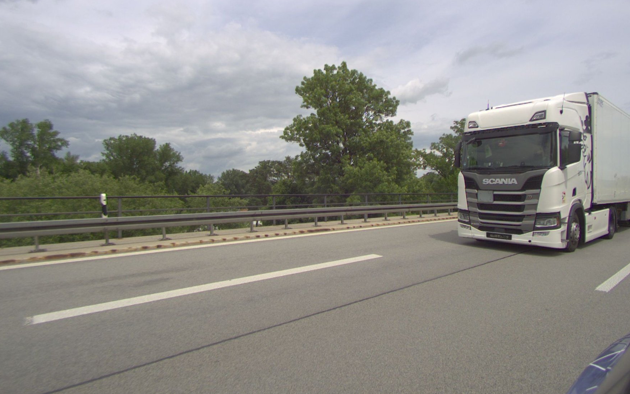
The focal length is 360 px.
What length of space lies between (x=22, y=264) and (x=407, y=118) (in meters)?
35.2

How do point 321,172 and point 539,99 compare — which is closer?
point 539,99

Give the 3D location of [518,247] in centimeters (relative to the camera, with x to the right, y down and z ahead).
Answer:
(508, 121, 893)

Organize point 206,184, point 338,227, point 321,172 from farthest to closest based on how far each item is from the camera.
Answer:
point 206,184 → point 321,172 → point 338,227

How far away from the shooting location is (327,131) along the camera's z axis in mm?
30958

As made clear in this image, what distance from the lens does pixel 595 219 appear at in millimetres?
9401

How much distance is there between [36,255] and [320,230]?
24.0 ft

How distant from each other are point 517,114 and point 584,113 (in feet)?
6.25

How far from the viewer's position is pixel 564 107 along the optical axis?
8133mm

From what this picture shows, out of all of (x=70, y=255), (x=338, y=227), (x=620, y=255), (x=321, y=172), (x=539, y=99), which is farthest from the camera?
(x=321, y=172)

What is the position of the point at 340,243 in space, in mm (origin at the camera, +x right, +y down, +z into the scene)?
(651, 1142, 9236)

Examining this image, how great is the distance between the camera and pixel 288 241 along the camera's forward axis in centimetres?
945

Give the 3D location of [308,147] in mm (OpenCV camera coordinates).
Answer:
(-702, -4914, 36367)

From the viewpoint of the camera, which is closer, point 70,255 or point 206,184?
point 70,255

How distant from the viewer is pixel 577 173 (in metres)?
8.42

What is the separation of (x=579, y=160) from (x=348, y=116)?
92.7 feet

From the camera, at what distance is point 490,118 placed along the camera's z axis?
9240mm

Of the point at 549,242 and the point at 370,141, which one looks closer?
the point at 549,242

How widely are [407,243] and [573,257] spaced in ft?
11.5

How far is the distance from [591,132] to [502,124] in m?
2.47

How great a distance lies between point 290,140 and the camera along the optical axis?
130 feet

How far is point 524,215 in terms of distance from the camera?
8.50 metres

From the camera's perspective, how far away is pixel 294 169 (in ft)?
121
